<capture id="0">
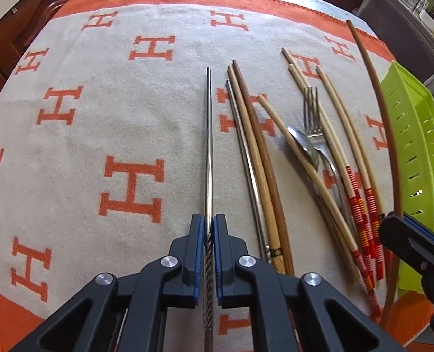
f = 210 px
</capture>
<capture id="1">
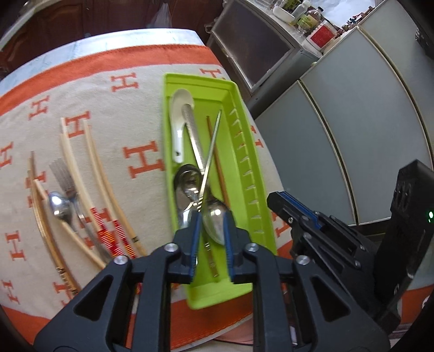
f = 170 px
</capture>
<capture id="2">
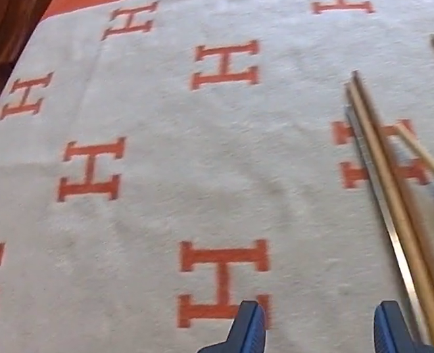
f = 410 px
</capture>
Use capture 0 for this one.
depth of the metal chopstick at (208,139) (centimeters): 15.8
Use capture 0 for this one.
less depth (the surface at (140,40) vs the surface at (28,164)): surface at (28,164)
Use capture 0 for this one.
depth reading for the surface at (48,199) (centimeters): 12.6
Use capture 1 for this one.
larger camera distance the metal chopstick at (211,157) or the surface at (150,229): metal chopstick at (211,157)
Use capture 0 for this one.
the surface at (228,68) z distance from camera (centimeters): 18.5
